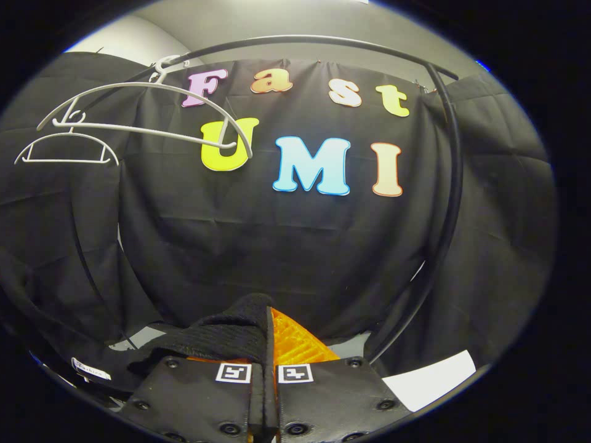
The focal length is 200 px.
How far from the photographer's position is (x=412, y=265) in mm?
934

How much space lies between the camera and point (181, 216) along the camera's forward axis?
0.861 m

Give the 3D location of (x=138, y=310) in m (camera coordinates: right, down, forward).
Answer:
(-1.033, 0.687, 0.893)

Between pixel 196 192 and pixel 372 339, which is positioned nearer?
pixel 196 192

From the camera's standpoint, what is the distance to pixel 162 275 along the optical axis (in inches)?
35.65

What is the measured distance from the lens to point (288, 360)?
74 mm

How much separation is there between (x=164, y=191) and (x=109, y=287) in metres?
0.754

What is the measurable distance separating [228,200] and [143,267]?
701 millimetres

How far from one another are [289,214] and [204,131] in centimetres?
62.3

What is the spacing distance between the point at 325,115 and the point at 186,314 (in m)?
1.476

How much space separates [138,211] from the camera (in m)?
0.820

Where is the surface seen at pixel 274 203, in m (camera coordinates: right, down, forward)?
(-0.092, -0.088, 0.878)

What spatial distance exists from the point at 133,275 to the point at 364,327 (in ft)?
5.061

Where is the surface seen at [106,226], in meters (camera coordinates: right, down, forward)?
(-1.022, 0.017, 0.718)

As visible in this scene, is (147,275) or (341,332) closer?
(147,275)

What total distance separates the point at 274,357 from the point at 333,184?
85.0 centimetres

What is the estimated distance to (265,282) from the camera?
37.38 inches

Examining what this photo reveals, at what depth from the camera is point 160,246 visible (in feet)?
2.899

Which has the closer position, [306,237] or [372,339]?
[306,237]

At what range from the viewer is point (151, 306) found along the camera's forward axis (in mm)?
972

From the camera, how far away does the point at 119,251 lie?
2.728 feet
